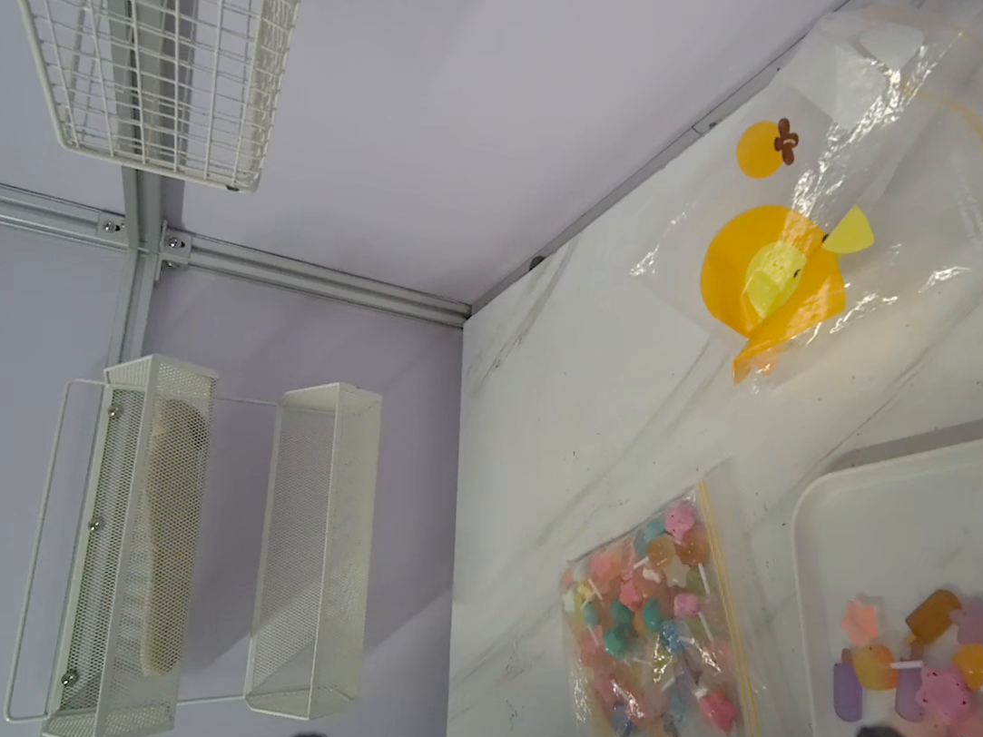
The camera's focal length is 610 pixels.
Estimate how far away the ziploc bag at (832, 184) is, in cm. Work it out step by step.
True size ≈ 13.4 cm
Edges: (771, 80), (901, 302)
Size in pixels = √((901 - 771)² + (302 - 80)²) = 257 px
Depth = focal length · true size / size in pixels = 610 · 13.4 / 257 = 31.8 cm
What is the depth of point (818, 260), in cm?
32.9
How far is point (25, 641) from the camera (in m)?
0.593
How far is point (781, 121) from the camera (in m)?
0.332
